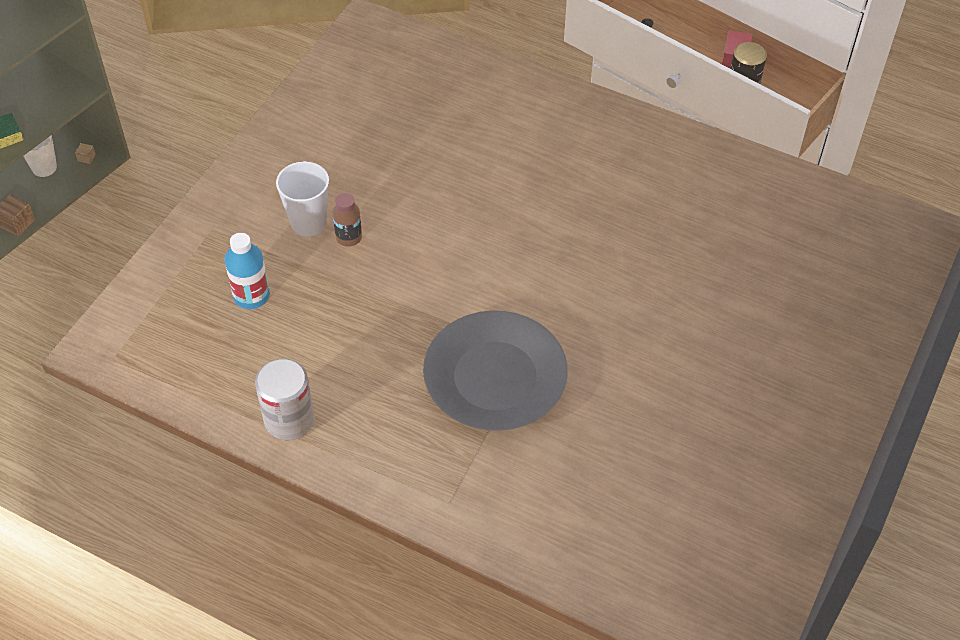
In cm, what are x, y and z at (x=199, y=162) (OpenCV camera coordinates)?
(-64.6, -36.3, 319.4)

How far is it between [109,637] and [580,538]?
0.651 meters

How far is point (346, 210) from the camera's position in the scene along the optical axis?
2168 mm

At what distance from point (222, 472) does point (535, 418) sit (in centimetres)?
92.6

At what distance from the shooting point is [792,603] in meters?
1.871

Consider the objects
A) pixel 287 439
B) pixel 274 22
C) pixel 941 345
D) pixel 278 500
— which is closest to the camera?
pixel 941 345

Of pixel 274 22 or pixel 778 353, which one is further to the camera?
pixel 274 22

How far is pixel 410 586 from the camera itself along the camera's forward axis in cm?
257.5

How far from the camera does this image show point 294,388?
76.29 inches

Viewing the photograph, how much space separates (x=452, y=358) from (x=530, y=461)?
0.683 feet

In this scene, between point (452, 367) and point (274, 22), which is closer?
point (452, 367)

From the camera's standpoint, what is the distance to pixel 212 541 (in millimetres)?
2628

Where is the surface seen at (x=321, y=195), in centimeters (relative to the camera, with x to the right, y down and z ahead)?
(-24.8, -19.4, 216.5)

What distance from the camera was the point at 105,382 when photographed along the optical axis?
207.5 centimetres

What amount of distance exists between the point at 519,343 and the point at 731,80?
0.911 metres

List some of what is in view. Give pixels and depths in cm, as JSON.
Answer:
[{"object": "plate", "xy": [495, 370], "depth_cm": 208.4}, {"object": "can", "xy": [285, 399], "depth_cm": 192.9}]

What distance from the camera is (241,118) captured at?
3.277 metres

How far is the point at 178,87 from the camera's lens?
3336mm
